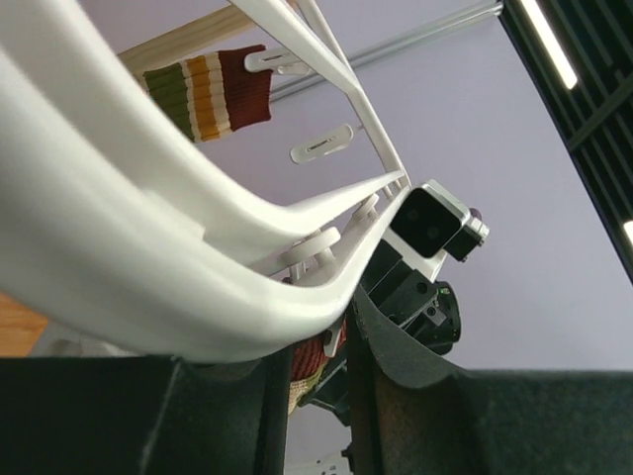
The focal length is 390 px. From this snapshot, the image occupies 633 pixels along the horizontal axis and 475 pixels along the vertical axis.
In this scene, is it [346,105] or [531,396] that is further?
[346,105]

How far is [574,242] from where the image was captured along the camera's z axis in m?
0.77

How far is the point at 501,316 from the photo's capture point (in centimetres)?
77.2

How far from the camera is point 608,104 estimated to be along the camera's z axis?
1957 mm

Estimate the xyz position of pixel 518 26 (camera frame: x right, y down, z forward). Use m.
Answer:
(1.229, -1.346, 2.397)

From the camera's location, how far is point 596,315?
2.433 ft

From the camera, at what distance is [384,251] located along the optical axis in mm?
254

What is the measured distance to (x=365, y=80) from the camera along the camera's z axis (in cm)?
91.0

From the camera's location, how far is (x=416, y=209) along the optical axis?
0.26 meters

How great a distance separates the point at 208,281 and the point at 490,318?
0.81 metres

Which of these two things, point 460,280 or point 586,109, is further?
point 586,109

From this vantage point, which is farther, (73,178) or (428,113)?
(428,113)

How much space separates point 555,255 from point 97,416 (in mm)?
887

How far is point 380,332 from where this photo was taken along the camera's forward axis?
0.10 m

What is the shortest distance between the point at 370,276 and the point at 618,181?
245.0 centimetres

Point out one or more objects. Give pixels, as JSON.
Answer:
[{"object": "striped sock", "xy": [213, 90]}]

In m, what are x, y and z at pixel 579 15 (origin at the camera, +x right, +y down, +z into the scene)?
(1.320, -1.160, 1.968)

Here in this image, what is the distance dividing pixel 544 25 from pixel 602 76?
0.50 m
